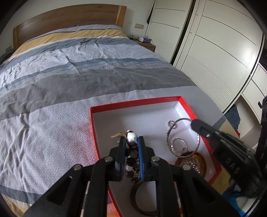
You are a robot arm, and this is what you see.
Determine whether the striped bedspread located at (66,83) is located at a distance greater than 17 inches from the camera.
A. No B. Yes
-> A
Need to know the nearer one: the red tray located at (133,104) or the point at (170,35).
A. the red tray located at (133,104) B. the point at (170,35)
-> A
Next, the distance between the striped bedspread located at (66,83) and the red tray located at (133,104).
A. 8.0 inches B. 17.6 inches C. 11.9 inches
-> A
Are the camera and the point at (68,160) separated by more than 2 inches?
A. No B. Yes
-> B
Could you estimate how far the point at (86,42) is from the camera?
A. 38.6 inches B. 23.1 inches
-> B
